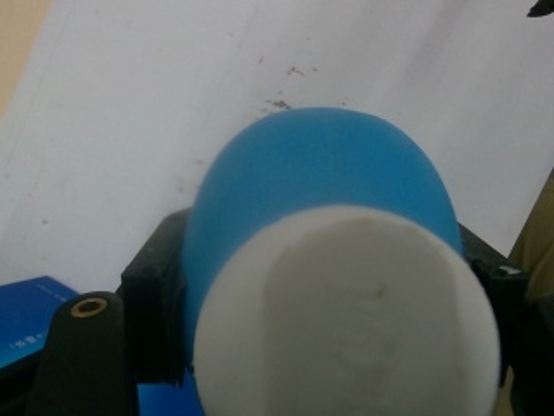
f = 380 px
> Check whether the distance from the camera to the spot at (x=442, y=106) is below 80 cm.
Yes
> Would you say the spot at (x=295, y=318) sits under 3 cm away from the camera?
No
> Please give distance of the spot at (x=440, y=18) from the spot at (x=295, y=318). Measure in centimetres. Tell me briefly.
Going straight from the spot at (x=440, y=18) to the spot at (x=295, y=318) covers 36.7 cm.
> Tell me how far into the scene the spot at (x=82, y=182) sits, measured from the camera. Measure in centimetres. Tell me briefly.
Looking through the camera, the spot at (x=82, y=182) is about 37.5 cm away.
> What's the distance to the spot at (x=452, y=63) from the camera position? Measure in centimetres. Tell me briefly.
From the viewpoint of this photo, the spot at (x=452, y=63) is 33.8 cm away.
